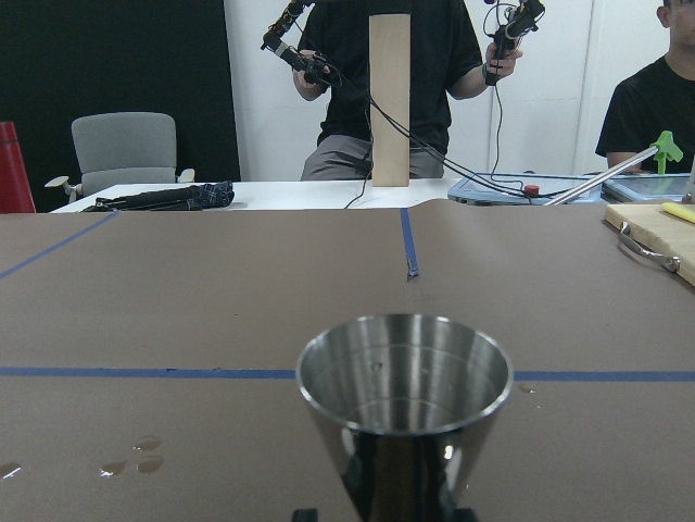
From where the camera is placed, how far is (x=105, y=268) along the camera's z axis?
0.51 m

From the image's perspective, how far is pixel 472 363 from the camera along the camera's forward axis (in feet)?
0.42

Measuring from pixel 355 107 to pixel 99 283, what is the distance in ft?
4.00

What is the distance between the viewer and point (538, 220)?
2.001 ft

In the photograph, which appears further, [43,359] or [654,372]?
[43,359]

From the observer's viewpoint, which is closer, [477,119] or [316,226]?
[316,226]

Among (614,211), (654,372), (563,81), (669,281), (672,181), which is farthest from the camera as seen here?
(563,81)

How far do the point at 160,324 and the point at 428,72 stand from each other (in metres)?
1.34

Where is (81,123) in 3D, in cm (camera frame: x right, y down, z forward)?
(-117.1, -61.7, 221.7)

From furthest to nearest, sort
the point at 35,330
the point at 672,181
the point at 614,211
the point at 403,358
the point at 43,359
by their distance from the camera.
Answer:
1. the point at 672,181
2. the point at 614,211
3. the point at 35,330
4. the point at 43,359
5. the point at 403,358

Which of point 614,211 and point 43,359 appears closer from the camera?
point 43,359

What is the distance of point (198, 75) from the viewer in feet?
7.54

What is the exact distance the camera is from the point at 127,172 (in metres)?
2.30

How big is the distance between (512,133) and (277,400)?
2460 millimetres

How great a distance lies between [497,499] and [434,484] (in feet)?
0.44

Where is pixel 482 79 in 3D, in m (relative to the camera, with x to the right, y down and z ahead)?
(0.412, -0.563, 1.547)

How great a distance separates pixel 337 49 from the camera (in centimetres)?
153.1

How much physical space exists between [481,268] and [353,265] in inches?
4.80

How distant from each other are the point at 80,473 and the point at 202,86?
2.32 m

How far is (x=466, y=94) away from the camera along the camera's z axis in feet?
5.25

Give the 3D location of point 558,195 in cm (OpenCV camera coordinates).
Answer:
(42.2, -13.8, 101.3)

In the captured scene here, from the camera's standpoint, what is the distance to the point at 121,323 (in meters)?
0.40

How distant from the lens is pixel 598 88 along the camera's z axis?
2.39 meters
